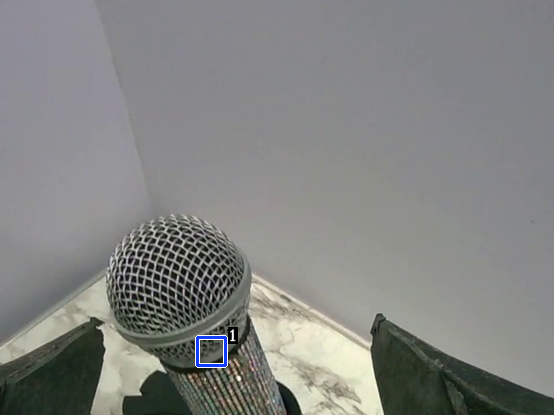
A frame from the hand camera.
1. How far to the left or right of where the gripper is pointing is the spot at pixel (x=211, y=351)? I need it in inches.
0.3 left
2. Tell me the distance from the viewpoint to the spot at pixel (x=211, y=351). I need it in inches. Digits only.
6.1
